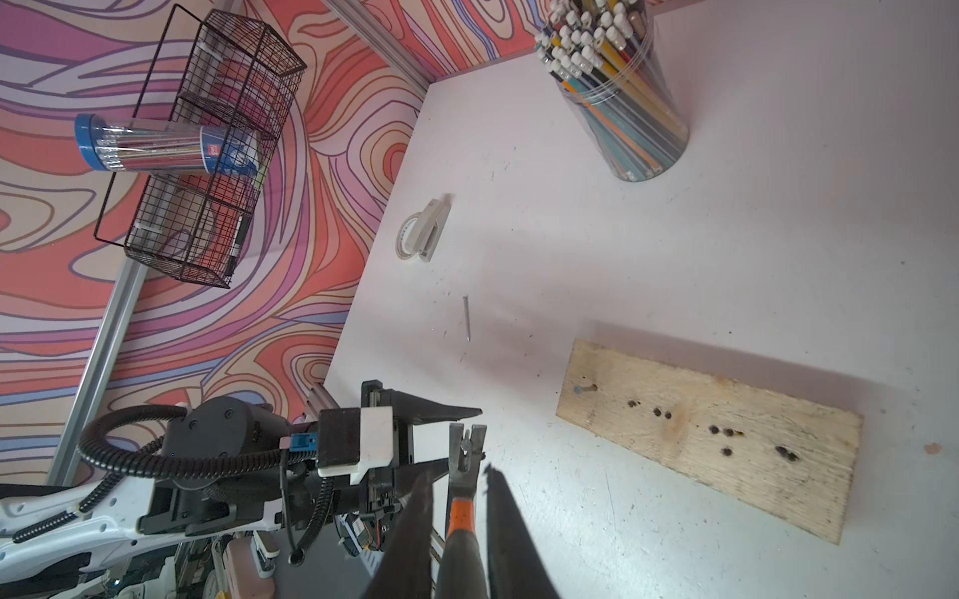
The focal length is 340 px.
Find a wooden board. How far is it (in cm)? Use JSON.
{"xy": [767, 446], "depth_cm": 24.2}
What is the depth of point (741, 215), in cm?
31.9
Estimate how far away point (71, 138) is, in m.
0.465
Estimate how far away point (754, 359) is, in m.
0.287
